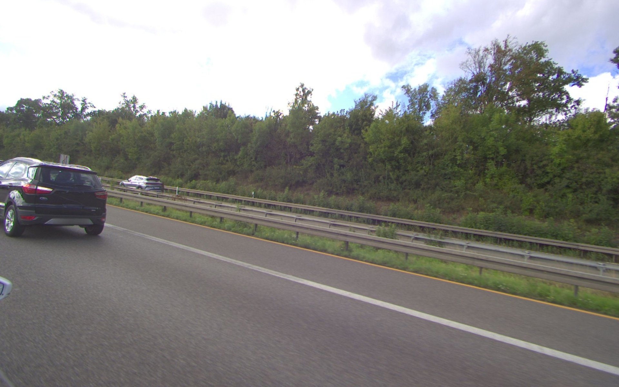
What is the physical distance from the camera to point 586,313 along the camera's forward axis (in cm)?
649

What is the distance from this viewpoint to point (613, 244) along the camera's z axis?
17260 millimetres

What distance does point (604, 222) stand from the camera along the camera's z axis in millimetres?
18689

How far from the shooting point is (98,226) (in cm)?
662

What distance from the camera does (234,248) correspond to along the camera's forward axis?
28.8 feet

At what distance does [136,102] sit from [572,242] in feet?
248

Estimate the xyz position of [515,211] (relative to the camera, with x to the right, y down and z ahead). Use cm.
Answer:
(1371, 58, 2131)

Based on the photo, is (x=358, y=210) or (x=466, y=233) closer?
(x=466, y=233)

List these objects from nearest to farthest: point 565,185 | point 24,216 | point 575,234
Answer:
point 24,216 < point 575,234 < point 565,185

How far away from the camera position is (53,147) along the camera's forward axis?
59.3 meters

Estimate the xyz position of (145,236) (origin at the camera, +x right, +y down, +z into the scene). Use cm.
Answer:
(-457, 91, 879)

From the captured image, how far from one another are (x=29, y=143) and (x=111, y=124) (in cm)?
2888

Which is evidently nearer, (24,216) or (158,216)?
(24,216)

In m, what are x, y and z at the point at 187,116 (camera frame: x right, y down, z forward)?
(-18.34, -12.27, 47.30)

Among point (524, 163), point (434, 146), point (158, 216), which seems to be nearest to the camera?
point (158, 216)

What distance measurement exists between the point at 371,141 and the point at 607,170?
16.4 m

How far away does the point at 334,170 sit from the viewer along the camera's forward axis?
98.9 ft

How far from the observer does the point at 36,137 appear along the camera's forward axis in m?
65.2

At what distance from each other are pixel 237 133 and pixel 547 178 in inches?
1142

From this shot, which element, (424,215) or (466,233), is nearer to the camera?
(466,233)

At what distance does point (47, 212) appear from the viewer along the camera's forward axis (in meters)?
5.93

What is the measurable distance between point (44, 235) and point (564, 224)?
23.5 metres

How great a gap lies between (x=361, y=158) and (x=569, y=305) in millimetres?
21816
